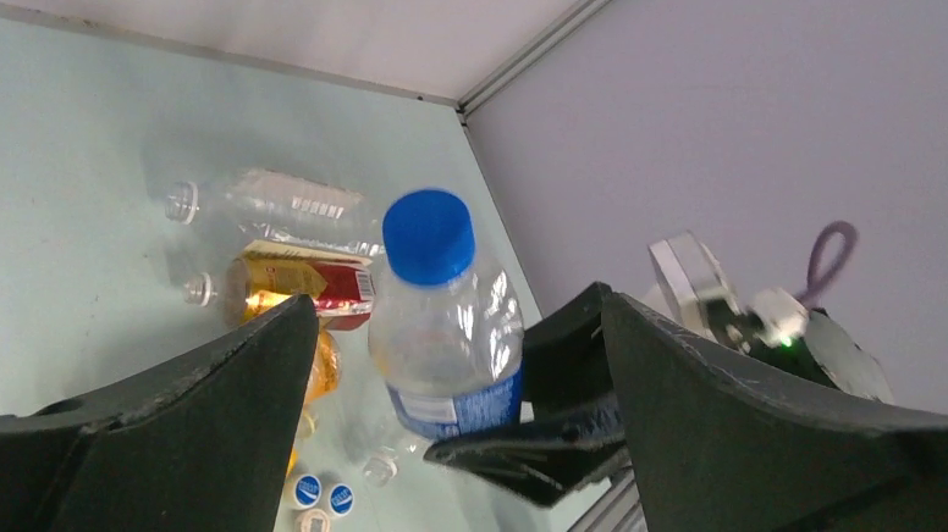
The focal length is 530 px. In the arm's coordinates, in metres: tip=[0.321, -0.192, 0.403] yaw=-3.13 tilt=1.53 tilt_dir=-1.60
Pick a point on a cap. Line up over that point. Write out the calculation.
Cap: at (428, 232)
Where the gripper would land: (96, 498)
Error right in the picture: about -0.003 m
Error up in the picture: about 0.028 m
Picture right, in the arm's axes = (cos(yaw), sin(yaw)) = (cos(-3.13), sin(-3.13)) = (-1.000, -0.012)
Picture up, in the arm's axes = (-sin(yaw), cos(yaw)) = (0.012, -1.000)
Move = error right * picture right + error up * picture up = -0.003 * (-1.000, -0.012) + 0.028 * (0.012, -1.000) = (0.003, -0.028) m
Target = tip + move = (0.321, -0.192) + (0.003, -0.028) = (0.324, -0.220) m
Length of the move = sqrt(0.003^2 + (-0.028)^2) = 0.028 m
Lined up already (within 0.02 m)? 0.028 >= 0.02, so no
